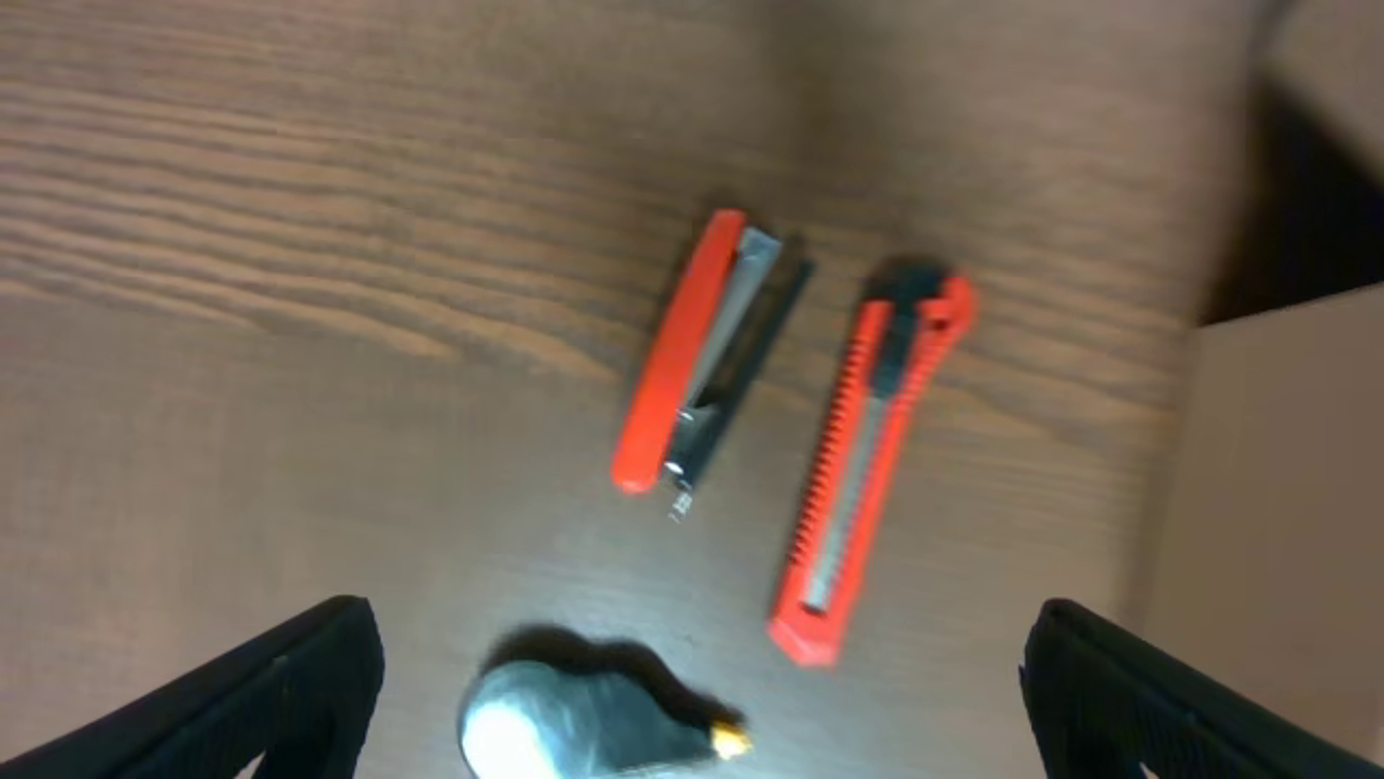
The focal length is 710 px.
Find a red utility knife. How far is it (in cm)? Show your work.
Position in the image: (915, 314)
Edges: (783, 647), (934, 267)
Size in pixels = sqrt((934 - 783)^2 + (647 - 267)^2) = 409 px
Real size ≈ 14.5 cm
Distance from the camera = focal length * real size / size in pixels = 710 * 14.5 / 409 = 25.2 cm
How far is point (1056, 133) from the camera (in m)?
0.265
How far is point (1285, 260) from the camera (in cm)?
26.1
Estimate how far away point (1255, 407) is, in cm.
21.9
